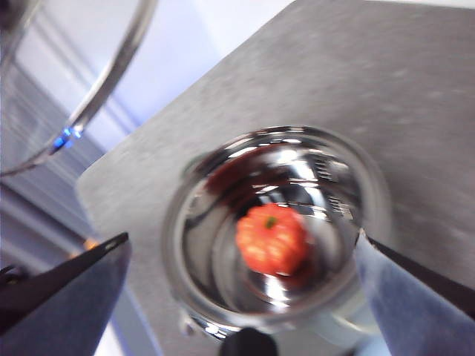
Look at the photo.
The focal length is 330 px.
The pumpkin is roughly 7 centimeters across.
